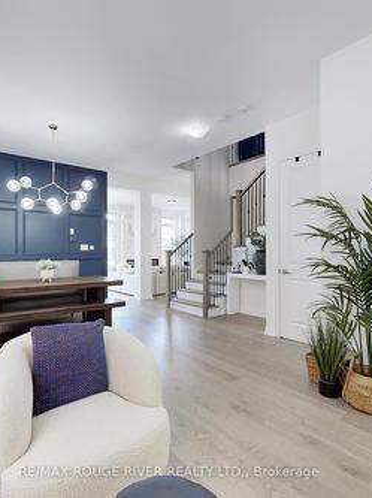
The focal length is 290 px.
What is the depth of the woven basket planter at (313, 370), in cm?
257.2
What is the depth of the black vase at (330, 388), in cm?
235.4
